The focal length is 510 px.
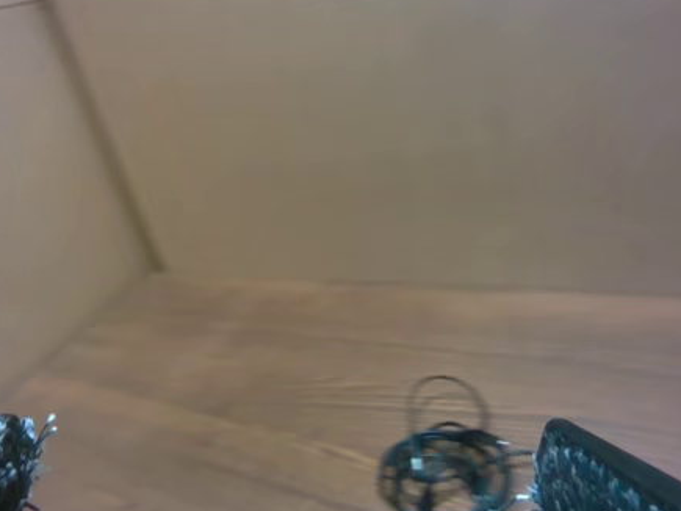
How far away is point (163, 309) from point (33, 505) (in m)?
0.47

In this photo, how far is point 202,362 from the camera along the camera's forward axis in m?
0.90

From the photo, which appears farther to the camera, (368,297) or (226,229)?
(226,229)

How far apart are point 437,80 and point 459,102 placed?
0.04m

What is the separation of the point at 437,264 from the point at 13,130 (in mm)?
864

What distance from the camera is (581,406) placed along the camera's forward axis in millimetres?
653

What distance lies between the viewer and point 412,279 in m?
0.96

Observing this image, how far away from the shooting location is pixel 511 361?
0.74 metres

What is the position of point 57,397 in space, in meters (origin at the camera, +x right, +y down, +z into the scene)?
(-0.533, 0.267, 0.904)

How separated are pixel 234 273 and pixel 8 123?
0.55 m

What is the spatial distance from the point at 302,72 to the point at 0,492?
82.7 cm

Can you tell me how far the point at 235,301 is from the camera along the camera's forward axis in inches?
41.58

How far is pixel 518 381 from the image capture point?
70.8 centimetres

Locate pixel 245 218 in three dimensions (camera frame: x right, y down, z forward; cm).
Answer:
(-20.2, -7.7, 105.4)

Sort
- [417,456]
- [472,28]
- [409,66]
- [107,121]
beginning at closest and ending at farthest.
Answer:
[417,456] → [472,28] → [409,66] → [107,121]

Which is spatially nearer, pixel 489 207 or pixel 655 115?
pixel 655 115

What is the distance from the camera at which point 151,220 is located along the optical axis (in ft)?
3.89

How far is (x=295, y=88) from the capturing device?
850 mm

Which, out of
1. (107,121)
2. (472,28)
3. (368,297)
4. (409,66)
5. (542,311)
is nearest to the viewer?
(472,28)

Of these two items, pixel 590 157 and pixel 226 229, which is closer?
pixel 590 157

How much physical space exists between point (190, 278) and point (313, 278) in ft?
1.08

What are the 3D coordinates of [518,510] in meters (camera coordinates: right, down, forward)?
(0.188, 0.270, 0.556)

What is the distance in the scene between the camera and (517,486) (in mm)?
579
